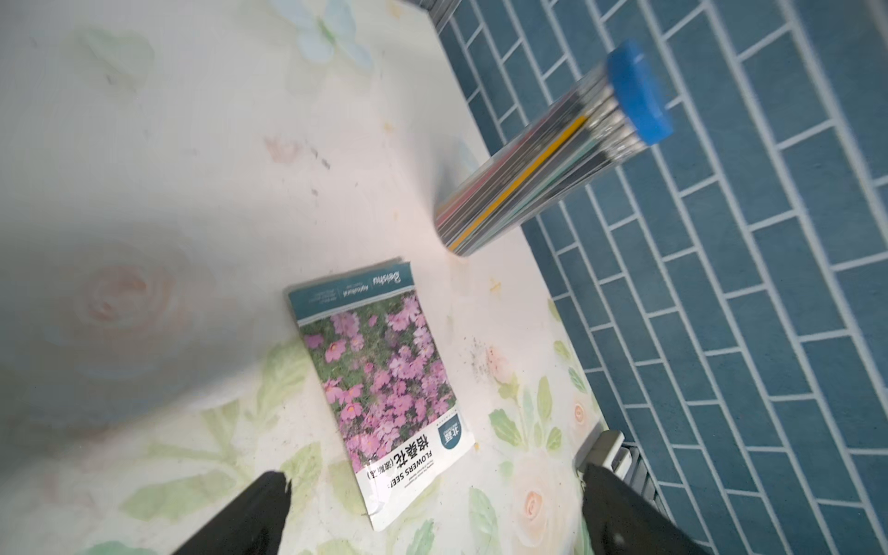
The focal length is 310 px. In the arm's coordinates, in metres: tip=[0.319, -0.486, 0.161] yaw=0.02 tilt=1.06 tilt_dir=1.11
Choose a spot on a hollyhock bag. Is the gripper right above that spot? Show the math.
Hollyhock bag: pixel (359, 313)
Going straight down, the gripper lands at: (290, 459)
Error right in the image ≈ 0.032 m
Error up in the image ≈ 0.097 m
Image right, in the arm's axes = (cos(yaw), sin(yaw)) = (cos(0.02), sin(0.02)) = (1.000, 0.020)
Image up, in the arm's axes = (-sin(yaw), cos(yaw)) = (-0.020, 1.000)
Move = error right * image right + error up * image up = 0.032 * (1.000, 0.020) + 0.097 * (-0.020, 1.000) = (0.030, 0.098) m
Target = tip + move = (0.319, -0.486) + (0.030, 0.098) = (0.349, -0.388) m
Length of the move = sqrt(0.030^2 + 0.098^2) = 0.102 m
Lined up (within 0.02 m)? 0.102 >= 0.02, so no
